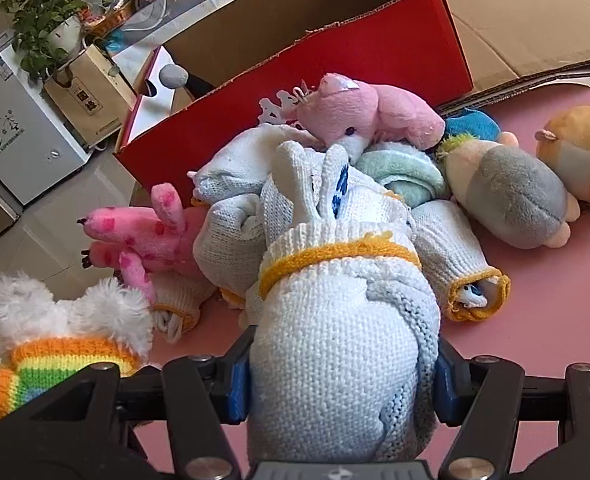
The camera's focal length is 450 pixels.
Input: Locate a yellow cuff with one point. If something is missing from the image, reply "N/A".
Output: [341, 251]
Input: How far is the surface at [122, 54] located from the surface at [110, 155]?
Output: ~0.415 m.
Input: What is the depth value of the surface at [131, 62]?
Output: ~1.612 m.
Input: Give the pixel coordinates of a grey plush. If something is missing from the image, reply "N/A".
Output: [508, 193]
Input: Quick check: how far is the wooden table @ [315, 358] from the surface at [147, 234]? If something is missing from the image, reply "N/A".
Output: N/A
